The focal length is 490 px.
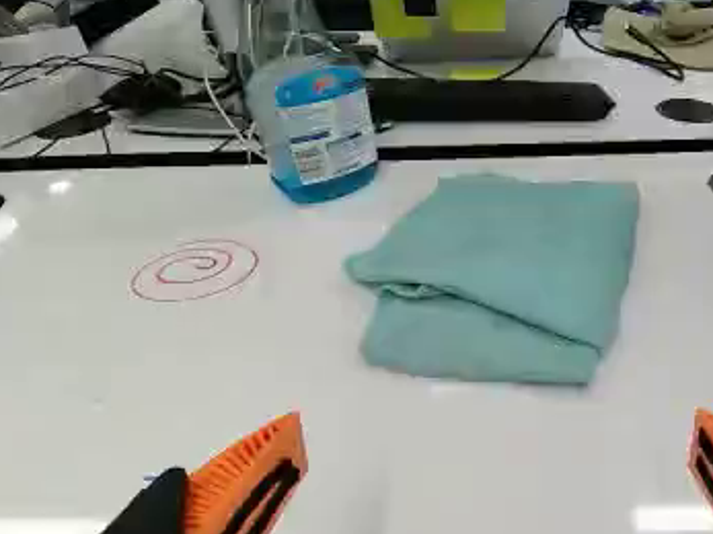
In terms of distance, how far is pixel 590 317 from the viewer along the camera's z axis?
0.989 ft

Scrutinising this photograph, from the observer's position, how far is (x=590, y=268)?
34.3 cm

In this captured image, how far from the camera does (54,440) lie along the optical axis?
12.16 inches

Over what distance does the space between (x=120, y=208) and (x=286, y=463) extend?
17.83 inches

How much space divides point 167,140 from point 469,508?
600mm

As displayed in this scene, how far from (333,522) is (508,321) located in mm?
163

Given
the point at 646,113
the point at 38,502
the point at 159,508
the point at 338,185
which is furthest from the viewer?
the point at 646,113

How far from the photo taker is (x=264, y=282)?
42.2 cm

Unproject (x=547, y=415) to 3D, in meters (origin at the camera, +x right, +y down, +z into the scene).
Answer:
(0.106, 0.084, 0.255)

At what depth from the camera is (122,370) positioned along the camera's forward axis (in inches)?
13.86

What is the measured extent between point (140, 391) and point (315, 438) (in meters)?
0.12

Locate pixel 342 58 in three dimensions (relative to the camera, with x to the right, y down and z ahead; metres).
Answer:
(-0.008, -0.188, 0.485)

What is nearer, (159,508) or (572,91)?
(159,508)

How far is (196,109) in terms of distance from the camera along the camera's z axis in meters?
0.74

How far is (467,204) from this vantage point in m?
0.45

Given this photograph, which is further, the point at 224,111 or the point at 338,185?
the point at 224,111

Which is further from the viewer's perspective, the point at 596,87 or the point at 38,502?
the point at 596,87

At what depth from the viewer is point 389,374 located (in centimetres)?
30.6

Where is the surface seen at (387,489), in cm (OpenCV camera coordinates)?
(1.4, 11.0, 23.8)

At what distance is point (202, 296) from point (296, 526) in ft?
0.73

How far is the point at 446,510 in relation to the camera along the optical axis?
22.1 cm

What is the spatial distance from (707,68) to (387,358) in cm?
77.4

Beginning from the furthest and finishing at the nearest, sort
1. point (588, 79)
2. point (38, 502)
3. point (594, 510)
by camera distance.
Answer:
point (588, 79) → point (38, 502) → point (594, 510)
